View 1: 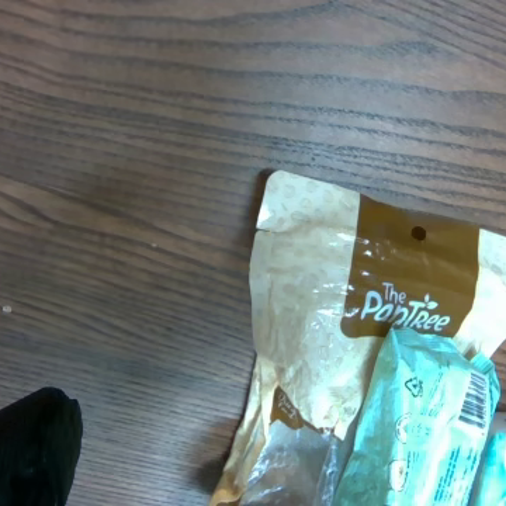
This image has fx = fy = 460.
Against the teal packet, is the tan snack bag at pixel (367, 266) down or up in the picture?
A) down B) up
B) up
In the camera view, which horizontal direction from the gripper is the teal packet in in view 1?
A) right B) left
A) right
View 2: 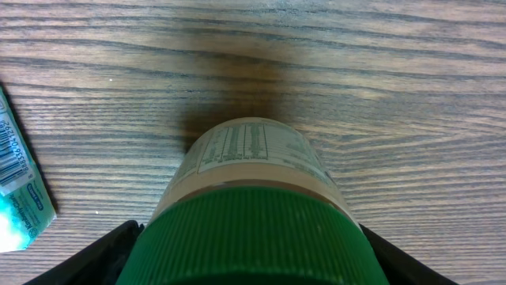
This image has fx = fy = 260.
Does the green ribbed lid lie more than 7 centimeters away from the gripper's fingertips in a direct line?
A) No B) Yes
A) No
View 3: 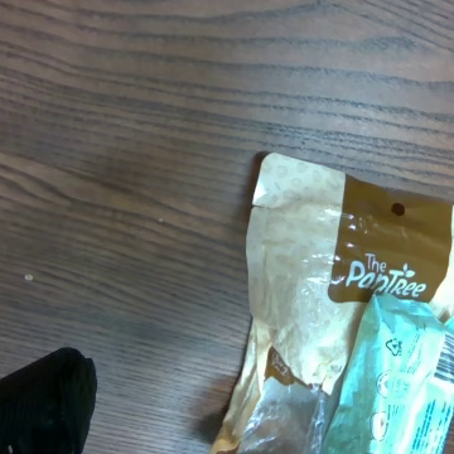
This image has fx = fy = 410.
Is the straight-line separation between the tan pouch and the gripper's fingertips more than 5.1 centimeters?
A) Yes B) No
A) Yes
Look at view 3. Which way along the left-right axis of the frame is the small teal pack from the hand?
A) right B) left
A) right
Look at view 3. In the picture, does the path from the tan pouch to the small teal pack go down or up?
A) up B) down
B) down
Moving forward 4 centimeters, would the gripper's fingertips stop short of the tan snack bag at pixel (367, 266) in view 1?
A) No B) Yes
B) Yes
